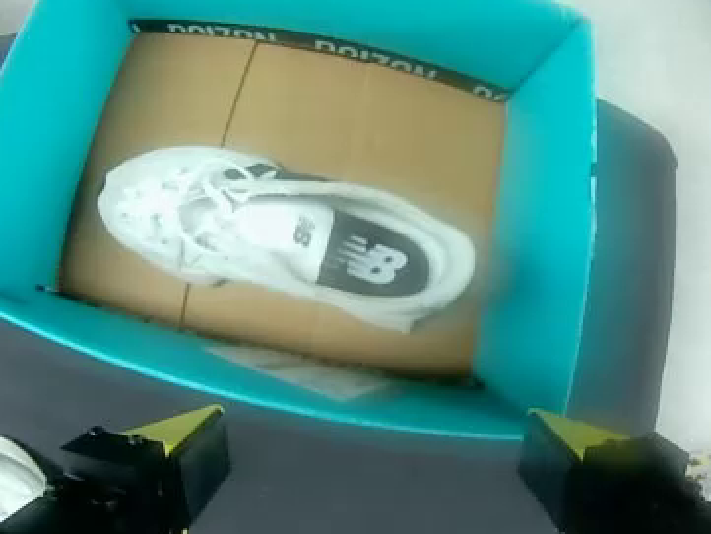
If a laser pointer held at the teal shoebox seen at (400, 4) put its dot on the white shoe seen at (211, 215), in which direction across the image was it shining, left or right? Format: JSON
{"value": "left"}
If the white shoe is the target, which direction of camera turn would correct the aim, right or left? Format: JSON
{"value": "left"}
